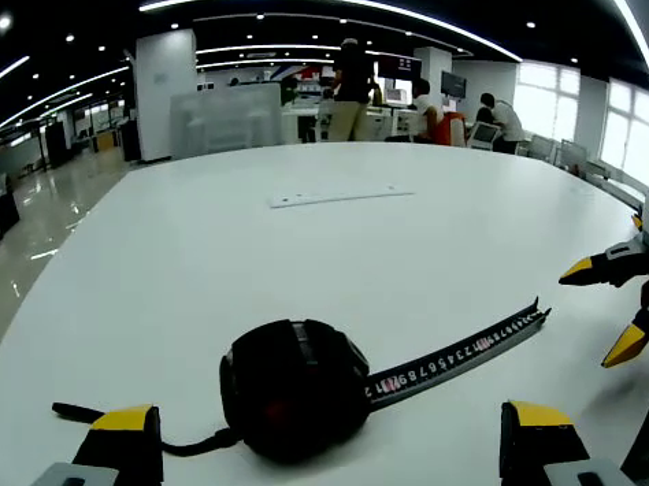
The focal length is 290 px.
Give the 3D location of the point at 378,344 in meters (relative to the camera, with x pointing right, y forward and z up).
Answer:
(0.046, 0.239, -0.088)

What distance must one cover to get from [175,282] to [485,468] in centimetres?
36.2

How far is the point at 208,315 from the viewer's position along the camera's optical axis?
0.27 m

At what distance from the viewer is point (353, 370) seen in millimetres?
142

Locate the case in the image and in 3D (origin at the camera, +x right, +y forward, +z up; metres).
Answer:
[293, 386], at (-0.016, 0.130, -0.070)

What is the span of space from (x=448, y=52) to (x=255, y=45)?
438.1 cm

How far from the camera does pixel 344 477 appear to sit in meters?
0.14

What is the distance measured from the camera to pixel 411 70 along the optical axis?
5.35 metres

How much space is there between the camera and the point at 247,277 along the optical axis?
0.33 metres

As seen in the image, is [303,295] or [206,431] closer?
[206,431]

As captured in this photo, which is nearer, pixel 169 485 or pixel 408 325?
pixel 169 485

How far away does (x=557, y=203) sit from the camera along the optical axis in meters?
0.59

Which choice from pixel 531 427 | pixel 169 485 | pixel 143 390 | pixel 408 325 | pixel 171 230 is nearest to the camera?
pixel 531 427

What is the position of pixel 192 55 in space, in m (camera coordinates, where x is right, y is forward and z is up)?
(-2.413, 4.008, 3.373)

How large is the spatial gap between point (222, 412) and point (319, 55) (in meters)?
6.95

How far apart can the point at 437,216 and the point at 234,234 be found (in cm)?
33.1

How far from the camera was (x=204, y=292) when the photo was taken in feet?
1.00

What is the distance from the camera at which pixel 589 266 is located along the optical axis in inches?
7.34
